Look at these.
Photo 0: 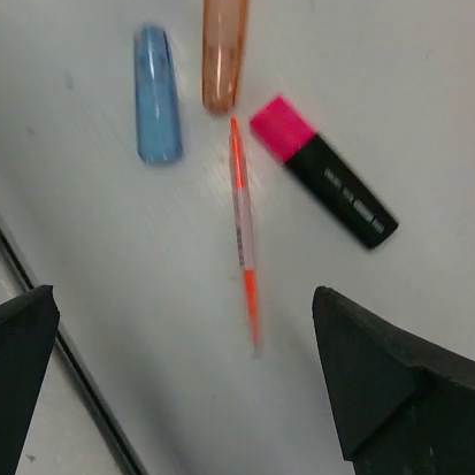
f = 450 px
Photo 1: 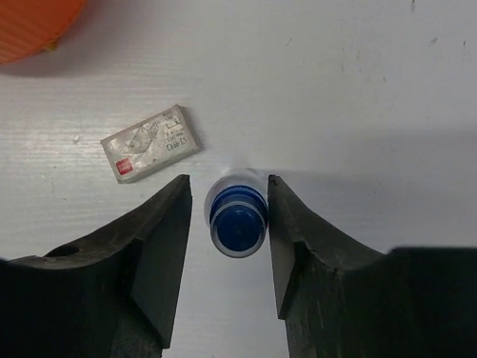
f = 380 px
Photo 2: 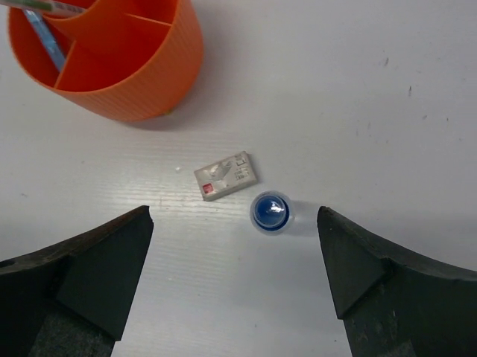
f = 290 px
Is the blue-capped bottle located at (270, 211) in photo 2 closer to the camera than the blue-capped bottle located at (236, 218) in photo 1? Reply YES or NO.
NO
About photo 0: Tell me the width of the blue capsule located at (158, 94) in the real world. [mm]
25
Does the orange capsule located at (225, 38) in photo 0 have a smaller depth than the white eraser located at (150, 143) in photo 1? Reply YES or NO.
NO
